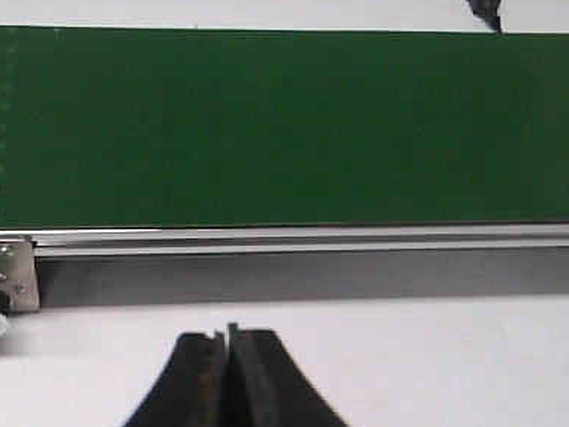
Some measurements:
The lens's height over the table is 355 millimeters.
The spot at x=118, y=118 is 69 millimeters above the table.
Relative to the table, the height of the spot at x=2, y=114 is 68 millimeters.
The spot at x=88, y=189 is 69 millimeters above the table.
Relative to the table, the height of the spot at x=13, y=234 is 67 millimeters.
